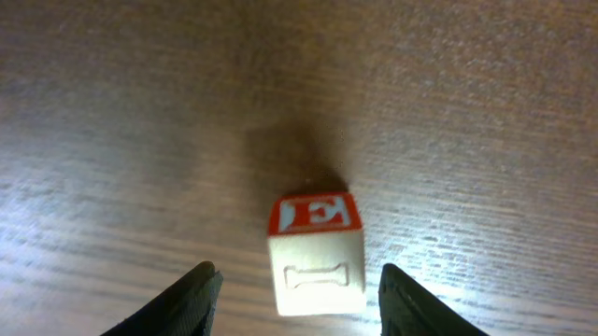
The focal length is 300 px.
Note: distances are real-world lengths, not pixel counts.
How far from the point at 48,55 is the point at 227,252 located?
9.7 centimetres

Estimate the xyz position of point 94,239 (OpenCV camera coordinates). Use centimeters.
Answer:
(-8.5, 3.1, 12.7)

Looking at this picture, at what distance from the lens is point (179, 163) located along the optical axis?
116 millimetres

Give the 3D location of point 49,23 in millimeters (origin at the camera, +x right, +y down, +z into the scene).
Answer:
(-83, -48, 101)

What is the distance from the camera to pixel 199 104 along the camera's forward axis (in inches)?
4.28

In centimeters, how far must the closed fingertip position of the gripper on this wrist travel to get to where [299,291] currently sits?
0.6

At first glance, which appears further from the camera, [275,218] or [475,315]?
[475,315]

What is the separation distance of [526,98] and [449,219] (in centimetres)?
5.2

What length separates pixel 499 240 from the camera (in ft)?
0.405

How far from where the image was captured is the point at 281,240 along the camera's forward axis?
3.62 inches

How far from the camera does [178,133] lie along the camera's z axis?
4.41 inches

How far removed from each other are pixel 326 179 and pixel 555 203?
0.298ft

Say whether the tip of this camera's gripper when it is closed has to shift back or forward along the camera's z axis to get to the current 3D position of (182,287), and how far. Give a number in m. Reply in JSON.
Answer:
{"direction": "back", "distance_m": 0.020}

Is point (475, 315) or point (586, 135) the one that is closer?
point (586, 135)

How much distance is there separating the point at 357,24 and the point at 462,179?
2.73 inches

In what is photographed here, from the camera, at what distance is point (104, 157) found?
0.116 metres

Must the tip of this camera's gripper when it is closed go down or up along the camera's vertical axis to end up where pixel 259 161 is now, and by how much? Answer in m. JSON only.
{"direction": "up", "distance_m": 0.037}

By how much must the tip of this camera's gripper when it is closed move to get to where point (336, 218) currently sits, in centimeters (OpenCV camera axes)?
(1.3, -1.8, 0.3)

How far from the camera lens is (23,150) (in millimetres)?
115

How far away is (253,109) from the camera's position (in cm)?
10.9

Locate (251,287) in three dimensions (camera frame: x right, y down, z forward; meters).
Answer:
(-0.020, 0.053, 0.133)

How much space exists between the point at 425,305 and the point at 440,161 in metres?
0.063

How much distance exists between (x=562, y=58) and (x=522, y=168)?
1.55 inches

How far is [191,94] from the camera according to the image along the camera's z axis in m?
0.108
